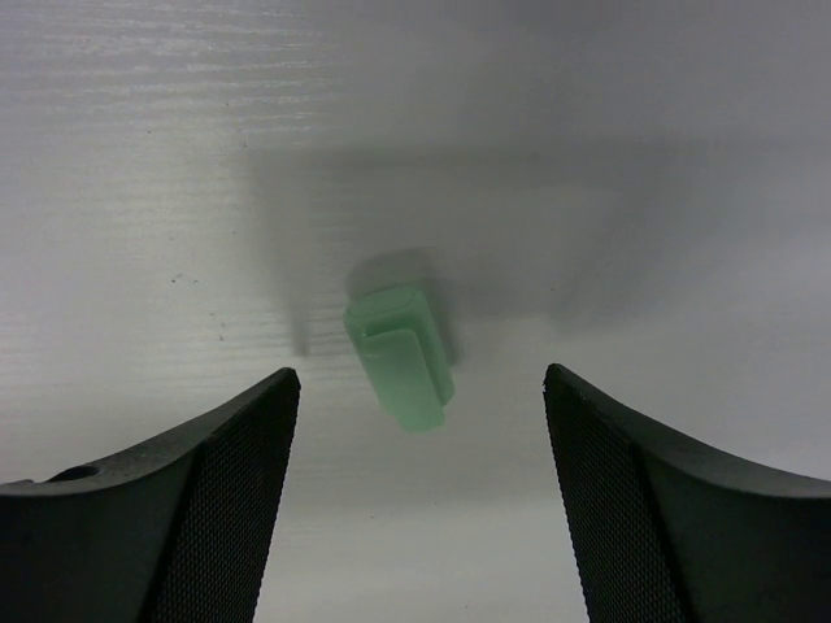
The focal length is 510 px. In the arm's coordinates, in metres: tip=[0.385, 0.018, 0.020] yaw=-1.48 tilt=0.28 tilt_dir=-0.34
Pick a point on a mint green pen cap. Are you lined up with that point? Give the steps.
Mint green pen cap: at (391, 325)
Where the gripper would land: (417, 377)
Offset right in the image ≈ -0.006 m
Offset up in the image ≈ 0.020 m
Image right, in the arm's axes = (cos(yaw), sin(yaw)) = (cos(-1.48), sin(-1.48)) = (0.091, -0.996)
Image up, in the arm's axes = (-sin(yaw), cos(yaw)) = (0.996, 0.091)
Move = offset right · image right + offset up · image up = -0.006 · (0.091, -0.996) + 0.020 · (0.996, 0.091) = (0.019, 0.008) m
Goal = tip + move = (0.385, 0.018) + (0.019, 0.008) = (0.404, 0.026) m
Distance to move = √(0.019² + 0.008²) = 0.021 m
Lined up (within 0.02 m)? 0.021 ≥ 0.02, so no
